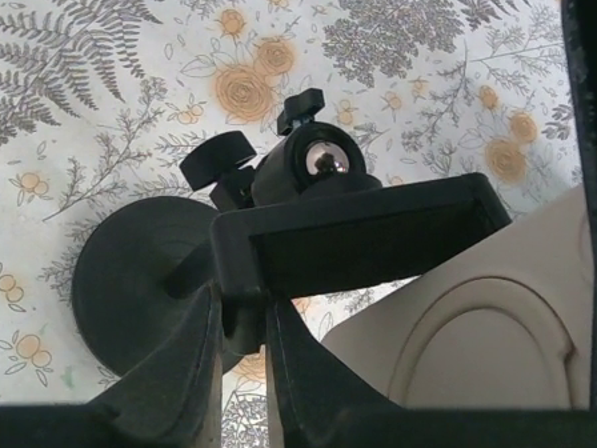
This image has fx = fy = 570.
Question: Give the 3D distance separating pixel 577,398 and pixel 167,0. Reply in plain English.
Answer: The estimated distance from pixel 167,0 to pixel 577,398 is 0.373 metres.

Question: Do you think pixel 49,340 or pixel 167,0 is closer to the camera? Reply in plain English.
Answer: Comparing pixel 49,340 with pixel 167,0, the nearer to the camera is pixel 49,340.

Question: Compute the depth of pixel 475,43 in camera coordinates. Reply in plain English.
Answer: Looking through the camera, pixel 475,43 is about 0.498 metres away.

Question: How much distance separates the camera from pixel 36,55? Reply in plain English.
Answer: Measured from the camera, pixel 36,55 is 0.345 metres away.

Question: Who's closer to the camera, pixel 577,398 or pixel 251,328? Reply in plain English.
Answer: In the comparison between pixel 577,398 and pixel 251,328, the closer to the camera is pixel 577,398.

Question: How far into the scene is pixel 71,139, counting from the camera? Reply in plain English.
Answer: The estimated depth of pixel 71,139 from the camera is 0.338 metres.

